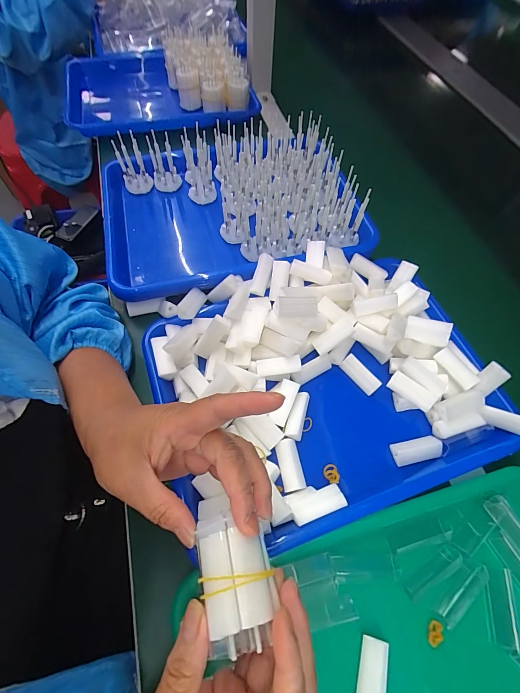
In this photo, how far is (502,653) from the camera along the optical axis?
0.25 m

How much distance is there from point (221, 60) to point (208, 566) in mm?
719

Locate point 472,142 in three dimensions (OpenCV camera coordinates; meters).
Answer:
(0.551, -0.529, 0.848)

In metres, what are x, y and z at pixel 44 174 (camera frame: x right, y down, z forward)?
(-0.642, -0.512, 0.975)

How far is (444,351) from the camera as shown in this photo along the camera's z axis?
0.34 meters

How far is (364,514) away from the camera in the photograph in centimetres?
27.4

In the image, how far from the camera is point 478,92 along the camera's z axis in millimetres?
725

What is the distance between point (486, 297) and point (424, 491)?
1.40 meters

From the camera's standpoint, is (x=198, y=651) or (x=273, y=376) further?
(x=273, y=376)

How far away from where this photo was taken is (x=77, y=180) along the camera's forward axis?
38.74 inches

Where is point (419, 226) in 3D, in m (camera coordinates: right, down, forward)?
(0.562, -0.424, 1.152)

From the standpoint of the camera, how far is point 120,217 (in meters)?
0.44

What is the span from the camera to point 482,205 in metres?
1.07

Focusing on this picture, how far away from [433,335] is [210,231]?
30.5 centimetres

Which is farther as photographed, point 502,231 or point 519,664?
point 502,231

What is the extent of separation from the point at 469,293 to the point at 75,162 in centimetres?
152.2

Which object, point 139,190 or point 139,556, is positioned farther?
point 139,190

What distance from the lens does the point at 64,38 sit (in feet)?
2.19

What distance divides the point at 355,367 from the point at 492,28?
1.63 m

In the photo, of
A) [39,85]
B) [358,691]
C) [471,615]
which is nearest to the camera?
[358,691]

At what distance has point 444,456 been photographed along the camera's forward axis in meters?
0.32

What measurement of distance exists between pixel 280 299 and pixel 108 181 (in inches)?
12.91

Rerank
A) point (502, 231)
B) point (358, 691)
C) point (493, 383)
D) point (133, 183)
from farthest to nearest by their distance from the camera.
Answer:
point (502, 231), point (133, 183), point (493, 383), point (358, 691)
